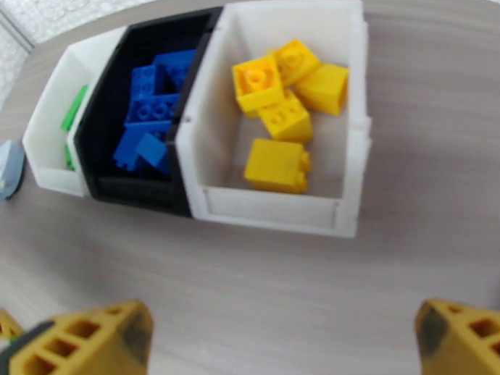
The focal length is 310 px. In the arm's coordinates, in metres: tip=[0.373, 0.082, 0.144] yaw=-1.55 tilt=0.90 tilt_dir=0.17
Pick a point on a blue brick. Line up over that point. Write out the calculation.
Blue brick: at (149, 148)
Spot straight below the gripper: (324, 307)
Gap right in the picture ≈ -0.132 m
Gap up in the picture ≈ 0.119 m
Picture right, in the arm's axes = (cos(yaw), sin(yaw)) = (cos(-1.55), sin(-1.55)) = (0.021, -1.000)
Picture up, in the arm's axes = (-sin(yaw), cos(yaw)) = (1.000, 0.021)
Move = gap right · picture right + gap up · picture up = -0.132 · (0.021, -1.000) + 0.119 · (1.000, 0.021) = (0.116, 0.134) m
Target = tip + move = (0.373, 0.082) + (0.116, 0.134) = (0.489, 0.216) m
Length of the move = √(0.116² + 0.134²) = 0.177 m
Lined up to begin with (within 0.02 m)? 0.177 ≥ 0.02, so no
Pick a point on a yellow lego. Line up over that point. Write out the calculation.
Yellow lego: at (278, 165)
Spot straight below the gripper: (324, 307)
Gap right in the picture ≈ -0.027 m
Gap up in the picture ≈ 0.102 m
Picture right, in the arm's axes = (cos(yaw), sin(yaw)) = (cos(-1.55), sin(-1.55)) = (0.021, -1.000)
Picture up, in the arm's axes = (-sin(yaw), cos(yaw)) = (1.000, 0.021)
Move = gap right · picture right + gap up · picture up = -0.027 · (0.021, -1.000) + 0.102 · (1.000, 0.021) = (0.101, 0.029) m
Target = tip + move = (0.373, 0.082) + (0.101, 0.029) = (0.474, 0.111) m
Length of the move = √(0.101² + 0.029²) = 0.105 m
Lined up to begin with (within 0.02 m)? 0.105 ≥ 0.02, so no
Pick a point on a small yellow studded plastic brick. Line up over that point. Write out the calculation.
Small yellow studded plastic brick: at (296, 61)
Spot straight below the gripper: (324, 307)
Gap right in the picture ≈ -0.010 m
Gap up in the picture ≈ 0.188 m
Picture right, in the arm's axes = (cos(yaw), sin(yaw)) = (cos(-1.55), sin(-1.55)) = (0.021, -1.000)
Picture up, in the arm's axes = (-sin(yaw), cos(yaw)) = (1.000, 0.021)
Move = gap right · picture right + gap up · picture up = -0.010 · (0.021, -1.000) + 0.188 · (1.000, 0.021) = (0.188, 0.014) m
Target = tip + move = (0.373, 0.082) + (0.188, 0.014) = (0.561, 0.096) m
Length of the move = √(0.188² + 0.014²) = 0.189 m
Lined up to begin with (within 0.02 m)? 0.189 ≥ 0.02, so no
